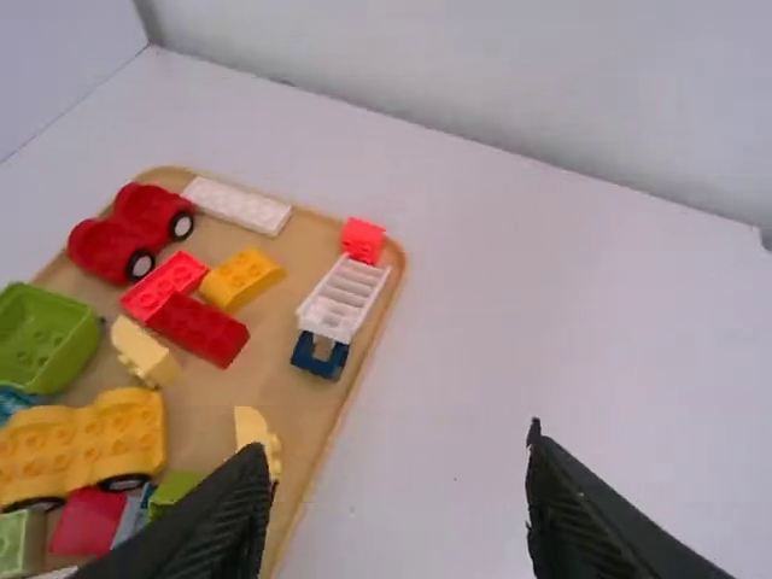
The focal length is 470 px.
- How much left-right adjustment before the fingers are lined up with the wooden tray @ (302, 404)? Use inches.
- I'd say 3 in left.
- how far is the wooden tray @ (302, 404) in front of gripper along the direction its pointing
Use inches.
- Close to 8 in.
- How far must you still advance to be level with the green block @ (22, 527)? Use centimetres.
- Around 11 cm forward.
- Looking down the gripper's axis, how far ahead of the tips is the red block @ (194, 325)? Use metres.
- Around 0.23 m to go.
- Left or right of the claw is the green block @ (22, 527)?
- It's left for the green block @ (22, 527).
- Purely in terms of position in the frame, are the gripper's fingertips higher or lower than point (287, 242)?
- The gripper's fingertips are lower in the frame.
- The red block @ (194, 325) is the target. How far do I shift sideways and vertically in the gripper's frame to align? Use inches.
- The in-plane displacement from the gripper axis to the red block @ (194, 325) amounts to 6 in left and 4 in down.
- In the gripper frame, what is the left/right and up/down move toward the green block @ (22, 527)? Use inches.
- In gripper coordinates, pointing the fingers straight at the green block @ (22, 527) calls for a shift of 8 in left and 6 in down.
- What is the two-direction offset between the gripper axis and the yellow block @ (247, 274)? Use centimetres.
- It's 12 cm left and 8 cm down in the gripper's frame.
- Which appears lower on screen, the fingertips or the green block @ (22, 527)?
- The green block @ (22, 527) is lower in the camera image.
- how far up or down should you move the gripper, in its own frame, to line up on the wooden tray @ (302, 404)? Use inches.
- The up/down offset of the wooden tray @ (302, 404) from the tool axis, in the tool frame, is 6 in down.
